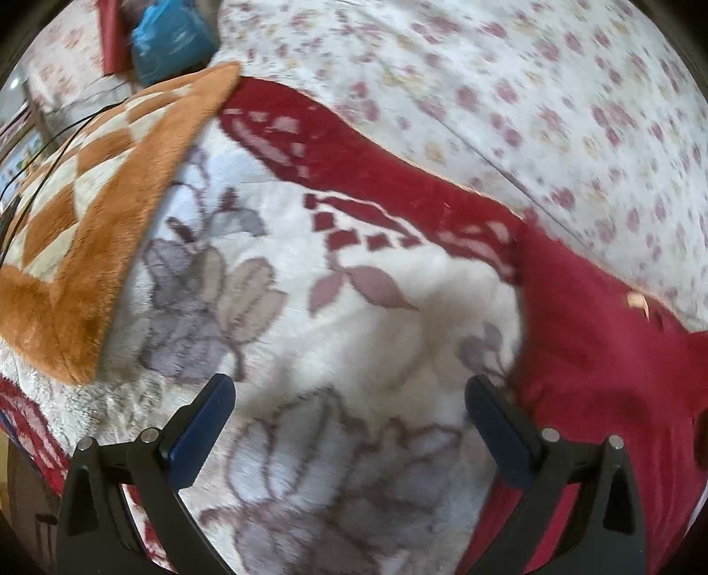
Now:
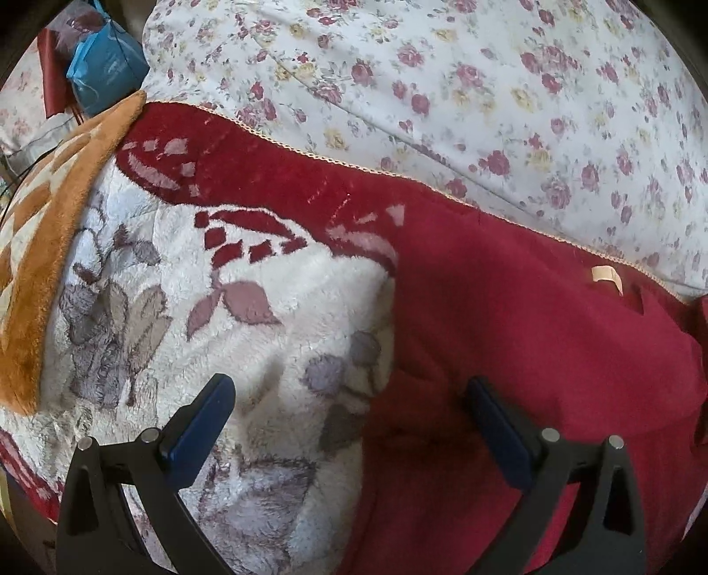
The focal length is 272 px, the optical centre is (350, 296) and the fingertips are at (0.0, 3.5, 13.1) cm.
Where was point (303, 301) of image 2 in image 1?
[435, 293]
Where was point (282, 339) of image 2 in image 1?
[421, 324]
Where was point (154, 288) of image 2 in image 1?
[258, 260]
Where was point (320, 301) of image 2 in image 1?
[450, 295]
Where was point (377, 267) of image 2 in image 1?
[493, 272]
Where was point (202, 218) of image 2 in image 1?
[311, 200]
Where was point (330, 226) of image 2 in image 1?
[440, 231]
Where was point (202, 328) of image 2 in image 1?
[326, 306]
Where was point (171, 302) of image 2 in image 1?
[282, 277]
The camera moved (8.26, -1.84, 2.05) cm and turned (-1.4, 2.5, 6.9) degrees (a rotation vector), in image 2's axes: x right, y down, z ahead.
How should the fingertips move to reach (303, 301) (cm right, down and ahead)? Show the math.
Match in image 1: (435, 293)
Lens distortion: small
With the camera's turn undone = (435, 293) rotated by (1.4, -2.5, -6.9) degrees = (421, 277)
Shift in x = 421 − 303 = 118 px
Pixels from centre = 421 − 350 = 71 px
Depth = (focal length × move right − pixels from centre × move ahead) / shift = (272 × 8.26 − 71 × 2.05) / 118 = (2246.72 − 145.55) / 118 = 2101.17 / 118 = 17.8 cm
Right of the camera = (x − centre x) × depth / focal length = (303 − 350) × 17.8 / 272 = -3.1 cm
Down from the camera = (y − centre y) × depth / focal length = (301 − 296) × 17.8 / 272 = 0.3 cm
Offset = (right, down, depth) − fingertips = (-3.1, 0.3, 17.8) − (0.0, 3.5, 13.1) = (-3.1, -3.2, 4.7) cm
Is that point where the fingertips would close? no
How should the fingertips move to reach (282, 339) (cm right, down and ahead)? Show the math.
Match in image 1: (421, 324)
Lens distortion: small
With the camera's turn undone = (421, 324) rotated by (1.4, -2.5, -6.9) degrees = (411, 309)
Shift in x = 411 − 282 = 129 px
Pixels from centre = 411 − 350 = 61 px
Depth = (focal length × move right − pixels from centre × move ahead) / shift = (272 × 8.26 − 61 × 2.05) / 129 = (2246.72 − 125.05) / 129 = 2121.67 / 129 = 16.4 cm
Right of the camera = (x − centre x) × depth / focal length = (282 − 350) × 16.4 / 272 = -4.1 cm
Down from the camera = (y − centre y) × depth / focal length = (339 − 296) × 16.4 / 272 = 2.6 cm
Offset = (right, down, depth) − fingertips = (-4.1, 2.6, 16.4) − (0.0, 3.5, 13.1) = (-4.1, -0.9, 3.3) cm
Is that point where the fingertips would close? no
